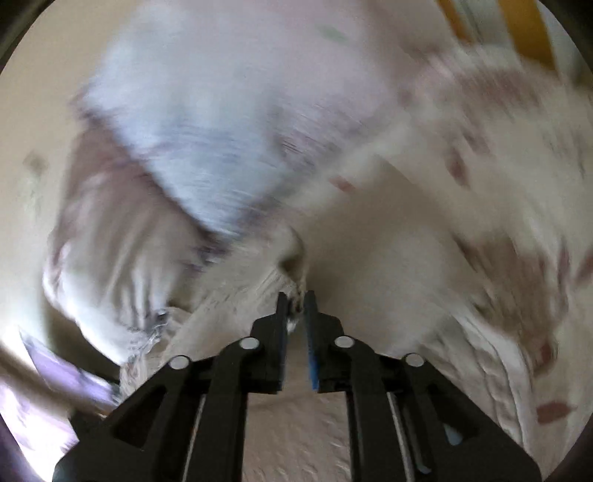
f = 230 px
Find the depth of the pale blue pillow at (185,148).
~24.2 cm.
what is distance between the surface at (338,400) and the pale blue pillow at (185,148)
~30.3 cm.
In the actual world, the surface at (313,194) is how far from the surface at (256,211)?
~8.2 cm.
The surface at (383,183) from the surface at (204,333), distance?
~24.0 cm.
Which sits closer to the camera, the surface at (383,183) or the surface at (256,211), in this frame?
The surface at (383,183).
